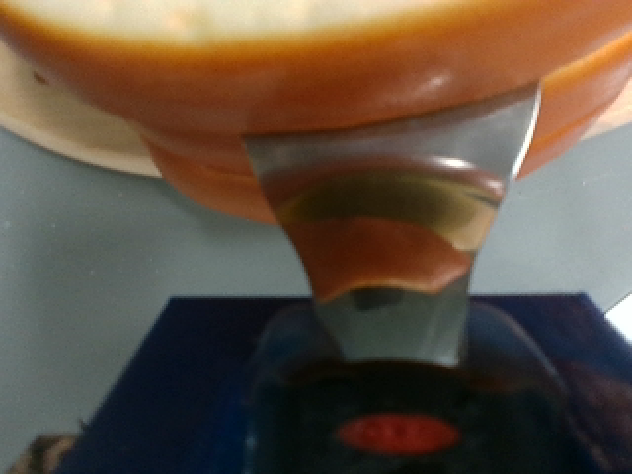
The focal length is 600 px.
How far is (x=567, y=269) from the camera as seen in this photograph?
0.440 ft

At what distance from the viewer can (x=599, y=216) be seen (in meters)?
0.137

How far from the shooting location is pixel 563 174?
0.138 meters

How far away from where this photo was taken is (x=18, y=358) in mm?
129

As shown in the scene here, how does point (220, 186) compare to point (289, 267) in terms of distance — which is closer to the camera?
point (220, 186)

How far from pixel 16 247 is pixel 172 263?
34 millimetres

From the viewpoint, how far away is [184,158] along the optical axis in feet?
0.338

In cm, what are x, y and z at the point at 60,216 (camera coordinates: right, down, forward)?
(-5.9, -0.4, 13.4)

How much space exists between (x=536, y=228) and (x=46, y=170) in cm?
11.0

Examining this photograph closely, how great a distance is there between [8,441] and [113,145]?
65 mm

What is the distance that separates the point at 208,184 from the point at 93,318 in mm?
46

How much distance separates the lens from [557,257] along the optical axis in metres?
0.135

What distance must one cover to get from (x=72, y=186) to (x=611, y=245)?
121 mm

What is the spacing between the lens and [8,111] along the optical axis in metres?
0.123

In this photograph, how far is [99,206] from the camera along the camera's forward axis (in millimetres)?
135

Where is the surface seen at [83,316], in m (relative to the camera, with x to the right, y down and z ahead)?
(-0.052, 0.017, 0.130)

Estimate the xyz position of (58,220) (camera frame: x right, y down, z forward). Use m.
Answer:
(-0.059, -0.003, 0.134)

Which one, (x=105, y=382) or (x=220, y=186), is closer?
(x=220, y=186)

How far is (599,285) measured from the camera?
134 mm
